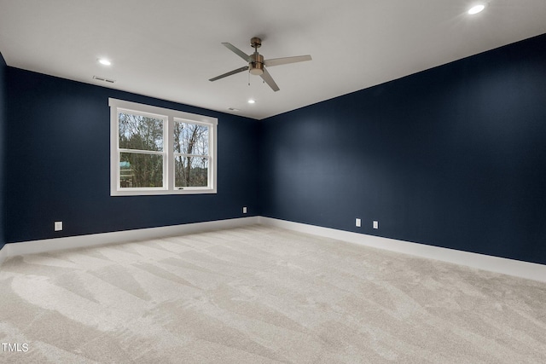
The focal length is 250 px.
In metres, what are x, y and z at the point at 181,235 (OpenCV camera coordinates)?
(-1.78, 1.04, 4.77)

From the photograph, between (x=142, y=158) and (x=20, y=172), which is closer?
(x=20, y=172)

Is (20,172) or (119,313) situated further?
(20,172)

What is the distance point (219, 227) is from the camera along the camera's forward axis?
18.3 feet

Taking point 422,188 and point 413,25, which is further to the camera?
point 422,188

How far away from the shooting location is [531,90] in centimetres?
276

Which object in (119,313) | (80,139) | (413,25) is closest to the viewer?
(119,313)

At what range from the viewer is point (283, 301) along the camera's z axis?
2199 mm

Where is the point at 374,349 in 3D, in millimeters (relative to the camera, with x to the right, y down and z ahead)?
(651, 1077, 1585)

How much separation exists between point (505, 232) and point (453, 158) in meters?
1.04

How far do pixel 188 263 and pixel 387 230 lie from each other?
9.99 ft

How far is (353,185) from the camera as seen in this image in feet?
14.6

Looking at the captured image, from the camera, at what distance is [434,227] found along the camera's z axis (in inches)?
136

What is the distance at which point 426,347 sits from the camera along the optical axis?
1.61 meters

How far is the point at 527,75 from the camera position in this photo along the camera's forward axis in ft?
9.13

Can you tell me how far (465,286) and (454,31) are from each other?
2675 mm

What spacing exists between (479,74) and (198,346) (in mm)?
4185

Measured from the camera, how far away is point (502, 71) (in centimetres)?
293

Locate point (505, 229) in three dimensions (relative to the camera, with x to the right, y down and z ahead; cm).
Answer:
(273, 56, 289)

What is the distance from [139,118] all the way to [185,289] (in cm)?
356

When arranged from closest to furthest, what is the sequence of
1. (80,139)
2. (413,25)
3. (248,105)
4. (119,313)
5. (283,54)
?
(119,313)
(413,25)
(283,54)
(80,139)
(248,105)

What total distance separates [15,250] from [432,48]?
613cm

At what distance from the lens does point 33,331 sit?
1.73 m
